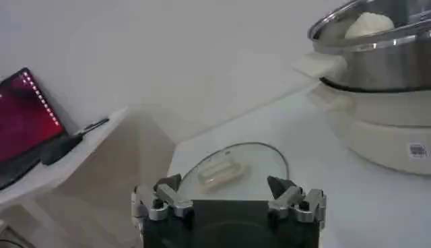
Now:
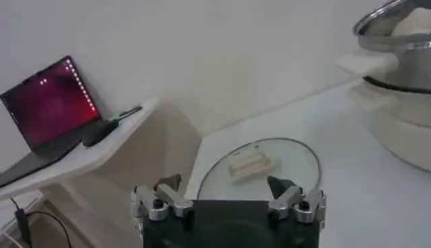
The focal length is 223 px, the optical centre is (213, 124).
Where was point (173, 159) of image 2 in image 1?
[147, 170]
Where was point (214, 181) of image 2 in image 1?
[186, 191]
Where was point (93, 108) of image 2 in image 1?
[56, 123]
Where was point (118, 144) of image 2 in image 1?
[79, 160]
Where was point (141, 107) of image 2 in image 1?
[108, 119]
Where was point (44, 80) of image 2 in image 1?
[0, 96]
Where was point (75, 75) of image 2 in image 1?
[34, 88]
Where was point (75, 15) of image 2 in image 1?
[29, 25]
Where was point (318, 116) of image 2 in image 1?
[286, 118]
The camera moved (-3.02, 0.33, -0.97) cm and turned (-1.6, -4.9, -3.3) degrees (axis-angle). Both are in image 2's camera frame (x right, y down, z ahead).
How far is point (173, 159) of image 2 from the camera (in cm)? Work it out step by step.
Match in image 1: (147, 170)
Lens distortion: small
With the camera's turn undone = (147, 170) rotated by (1.6, 4.9, 3.3) degrees = (165, 159)
Shift in x = 165 − 173 = -8 px, too small to triangulate
Depth by eye ≈ 94.0 cm
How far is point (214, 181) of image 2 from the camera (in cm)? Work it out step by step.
Match in image 1: (186, 191)
Lens distortion: small
With the camera's turn undone = (186, 191) rotated by (1.6, 4.9, 3.3) degrees = (202, 183)
Shift in x = 202 − 214 = -12 px
Pixels from centre = 202 − 213 = -11 px
Depth = (focal length × move right − pixels from centre × move ahead) ÷ shift = (223 × (-3.02) − (-11) × (-0.97)) ÷ (-12) = (-673.46 − 10.67) ÷ (-12) = -684.13 ÷ (-12) = 57.0 cm
